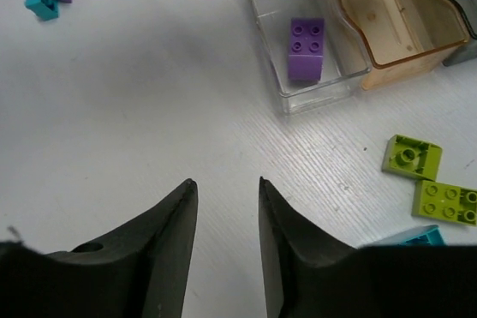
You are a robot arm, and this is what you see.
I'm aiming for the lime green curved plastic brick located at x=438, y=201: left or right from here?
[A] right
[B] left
A
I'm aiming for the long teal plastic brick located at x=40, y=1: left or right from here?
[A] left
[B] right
A
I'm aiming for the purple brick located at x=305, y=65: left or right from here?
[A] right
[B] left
A
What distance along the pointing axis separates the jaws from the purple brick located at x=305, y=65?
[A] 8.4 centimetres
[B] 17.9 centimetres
B
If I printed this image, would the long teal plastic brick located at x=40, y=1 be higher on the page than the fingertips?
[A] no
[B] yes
B
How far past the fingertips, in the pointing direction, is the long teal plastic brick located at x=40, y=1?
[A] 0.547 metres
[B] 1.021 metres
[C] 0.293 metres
C
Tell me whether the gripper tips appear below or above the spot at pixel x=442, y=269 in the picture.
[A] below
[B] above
B
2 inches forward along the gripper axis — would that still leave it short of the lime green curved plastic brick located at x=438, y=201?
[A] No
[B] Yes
B
